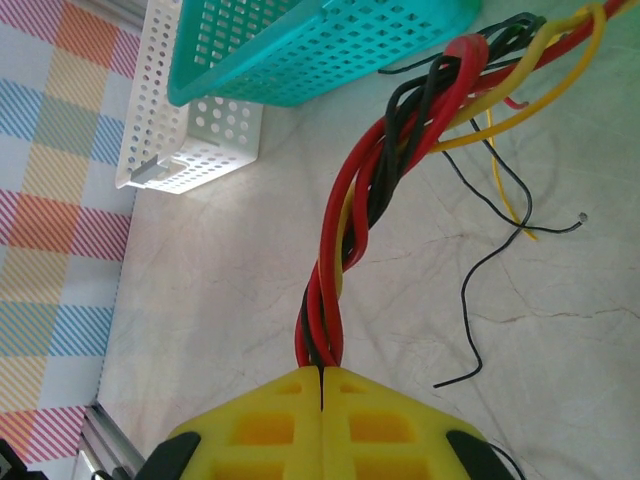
(1) Point (314,184) nearer to the lens than point (559,250)? (Y/N)
Solution: N
(2) Where in the image can you see the twist?
Solution: (345,235)
(3) What's the camera depth reading for point (353,105)? No need to be exact.
Solution: 12 in
